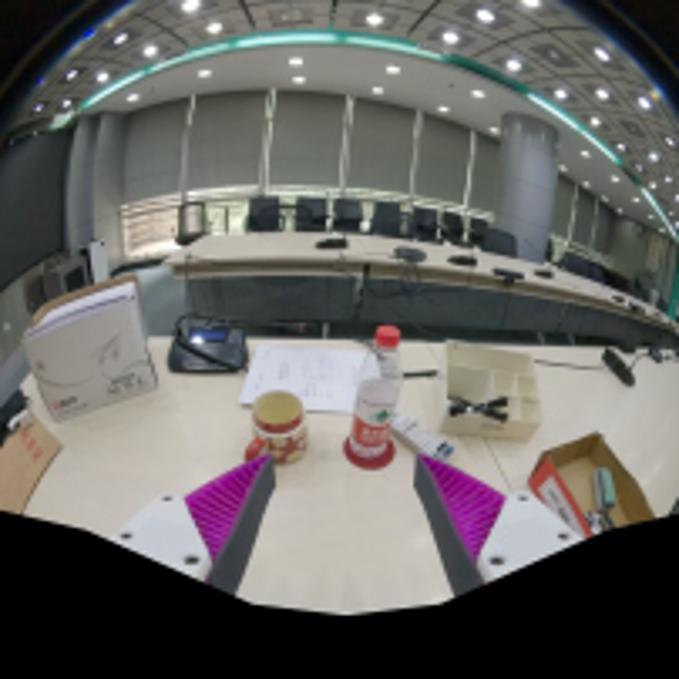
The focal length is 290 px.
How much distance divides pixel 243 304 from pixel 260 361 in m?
1.522

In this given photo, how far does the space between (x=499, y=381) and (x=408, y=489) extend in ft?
0.991

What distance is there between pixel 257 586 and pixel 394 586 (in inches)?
6.94

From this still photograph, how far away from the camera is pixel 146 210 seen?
3.886 meters

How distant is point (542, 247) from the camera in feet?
11.563

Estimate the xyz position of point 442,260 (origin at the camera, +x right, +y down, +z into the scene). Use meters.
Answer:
(0.711, -0.556, 1.914)

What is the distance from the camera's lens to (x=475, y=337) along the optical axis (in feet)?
7.867

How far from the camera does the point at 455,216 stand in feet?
16.959

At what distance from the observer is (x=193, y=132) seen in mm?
3479

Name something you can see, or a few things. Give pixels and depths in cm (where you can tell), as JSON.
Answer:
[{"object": "pale table", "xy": [341, 529], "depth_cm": 34.8}, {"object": "clear water bottle", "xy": [378, 401]}, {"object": "short cup", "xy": [280, 428], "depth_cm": 40.4}, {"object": "clear container", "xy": [489, 384]}, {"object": "coloured packet", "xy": [596, 485]}, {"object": "cardboard box", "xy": [15, 465]}]

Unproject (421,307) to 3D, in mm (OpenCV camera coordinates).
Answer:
(619, -244, 2150)

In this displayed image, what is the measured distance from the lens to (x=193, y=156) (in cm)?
371.2

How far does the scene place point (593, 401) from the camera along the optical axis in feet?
1.999

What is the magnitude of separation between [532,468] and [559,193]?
844.6 cm

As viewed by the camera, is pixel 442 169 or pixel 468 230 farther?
pixel 468 230

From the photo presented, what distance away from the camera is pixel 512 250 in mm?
2913

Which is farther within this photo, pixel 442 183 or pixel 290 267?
pixel 442 183

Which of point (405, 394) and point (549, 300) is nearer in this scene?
point (405, 394)
